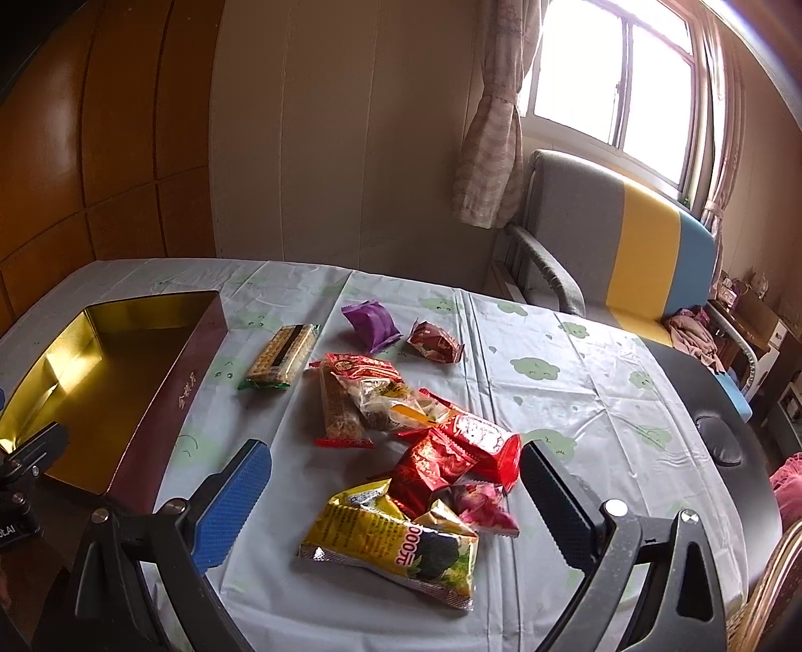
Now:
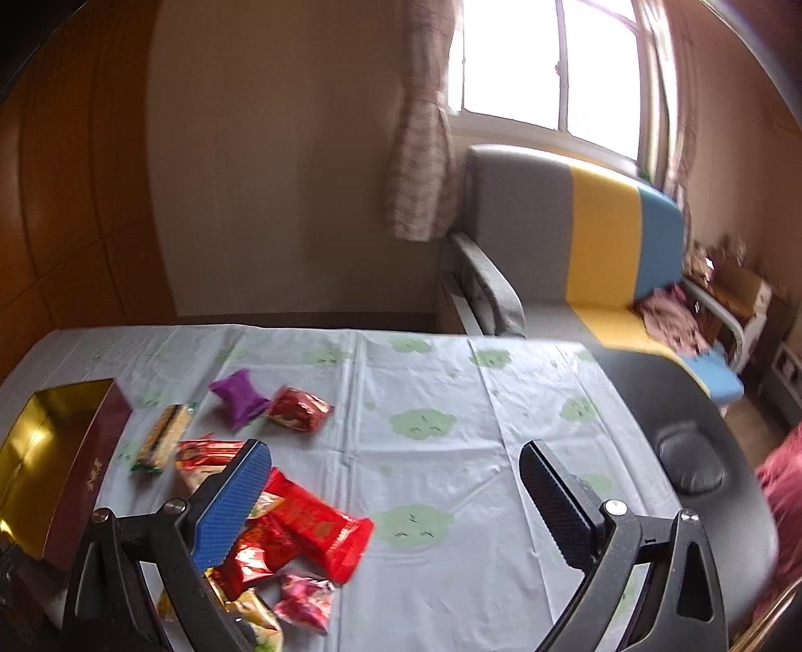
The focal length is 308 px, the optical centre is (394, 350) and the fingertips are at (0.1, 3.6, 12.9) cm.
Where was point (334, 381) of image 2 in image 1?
[455, 325]
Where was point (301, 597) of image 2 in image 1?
[494, 500]
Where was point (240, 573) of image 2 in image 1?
[422, 483]
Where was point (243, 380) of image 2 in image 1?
[380, 308]
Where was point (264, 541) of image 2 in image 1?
[436, 454]
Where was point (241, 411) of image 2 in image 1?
[379, 336]
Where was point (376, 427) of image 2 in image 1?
[502, 366]
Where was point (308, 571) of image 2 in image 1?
[480, 480]
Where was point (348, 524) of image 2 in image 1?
[508, 438]
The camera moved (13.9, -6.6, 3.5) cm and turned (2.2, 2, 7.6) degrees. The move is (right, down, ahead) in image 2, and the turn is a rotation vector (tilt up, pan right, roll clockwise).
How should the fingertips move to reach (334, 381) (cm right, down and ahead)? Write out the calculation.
Same point in image 1: (455, 325)
Lens distortion: small
With the camera's turn undone = (455, 325) rotated by (-2.2, -2, -7.6) degrees = (441, 330)
Parallax in x = 441 - 334 = 107 px
Pixels from centre = 441 - 394 = 47 px
Depth = (focal length * move right - pixels from centre * move ahead) / parallax = (308 * 13.9 - 47 * 3.5) / 107 = (4281.2 - 164.5) / 107 = 4116.7 / 107 = 38.5 cm
Right of the camera = (x - centre x) * depth / focal length = (334 - 394) * 38.5 / 308 = -7.5 cm
Down from the camera = (y - centre y) * depth / focal length = (381 - 350) * 38.5 / 308 = 3.9 cm
From the fingertips = (right, down, depth) - fingertips = (-7.5, 3.9, 38.5) - (0.1, 3.6, 12.9) = (-7.6, 0.3, 25.6) cm
Between the fingers? no
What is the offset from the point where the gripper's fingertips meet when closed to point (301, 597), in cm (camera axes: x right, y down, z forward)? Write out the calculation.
Same point in image 1: (494, 500)
Lens distortion: too large to triangulate
Depth ~ 15.1 cm
Right of the camera ~ -6.2 cm
Down from the camera ~ 16.6 cm
From the fingertips = (right, down, depth) - fingertips = (-6.2, 16.6, 15.1) - (0.1, 3.6, 12.9) = (-6.3, 13.0, 2.2) cm
Between the fingers? no
